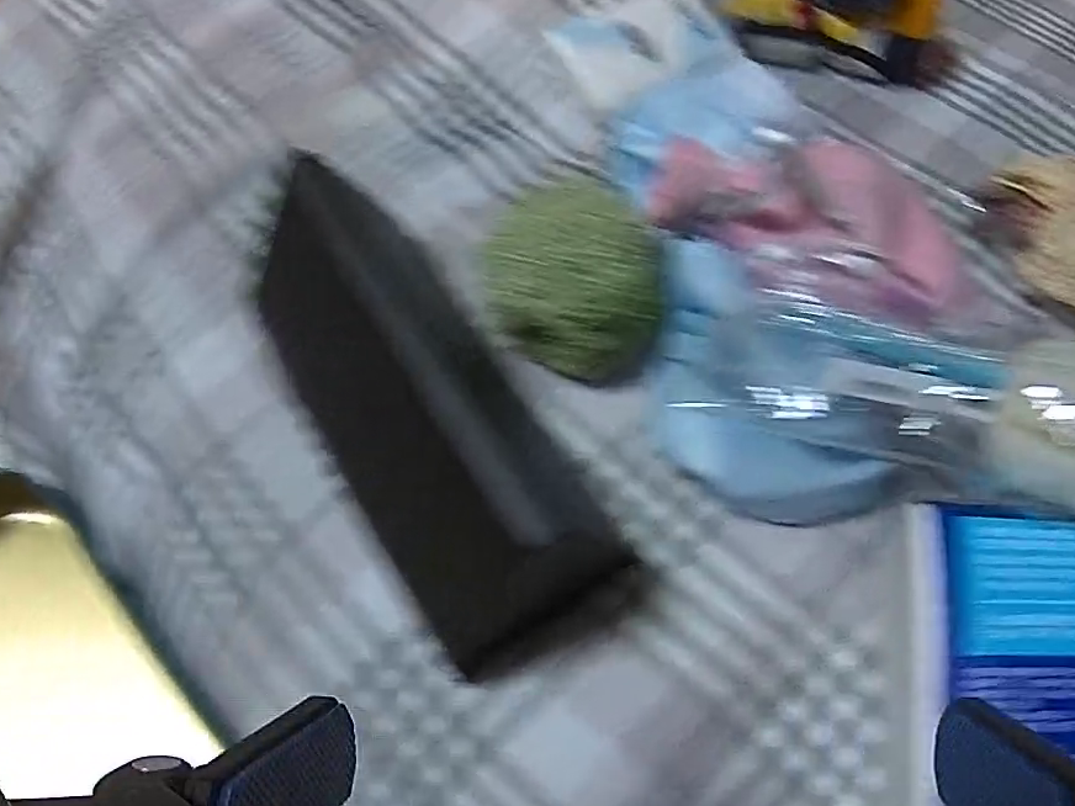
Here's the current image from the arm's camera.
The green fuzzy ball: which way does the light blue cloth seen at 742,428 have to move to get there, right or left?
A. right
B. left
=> B.
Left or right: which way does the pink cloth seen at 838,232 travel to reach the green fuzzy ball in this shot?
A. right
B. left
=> B.
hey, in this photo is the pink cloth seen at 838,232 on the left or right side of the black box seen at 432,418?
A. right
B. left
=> A.
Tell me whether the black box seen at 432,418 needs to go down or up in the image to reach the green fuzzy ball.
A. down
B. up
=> B.
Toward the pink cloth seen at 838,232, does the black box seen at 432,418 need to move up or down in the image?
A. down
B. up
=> B.
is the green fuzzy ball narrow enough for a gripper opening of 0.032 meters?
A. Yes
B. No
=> B.
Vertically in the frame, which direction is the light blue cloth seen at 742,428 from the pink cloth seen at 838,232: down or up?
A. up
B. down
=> B.
